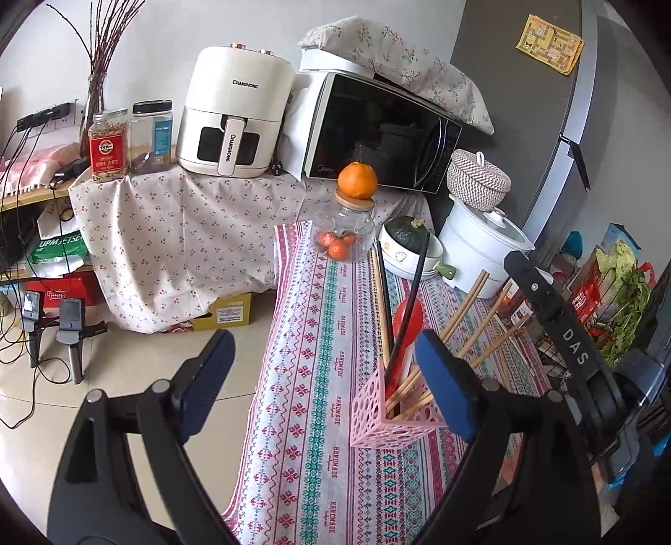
Can you tell me whether the patterned tablecloth at pixel (318, 377) or the white pot at pixel (482, 251) is closer to the camera?

The patterned tablecloth.

Say how far the white pot at pixel (482, 251) is from the red spoon at pixel (407, 323). [centimeters] A rough figure will do.

40 cm.

distance from camera to the air fryer at pixel (233, 122) (centimeters)? A rough figure will do.

40 cm.

Distance of the red spoon at pixel (407, 323) from the lens (centimeters)? A rough figure will do.

20 cm.

Let me know the depth of the dark squash at pixel (409, 247). [centimeters] A rough figure will do.

51 cm.

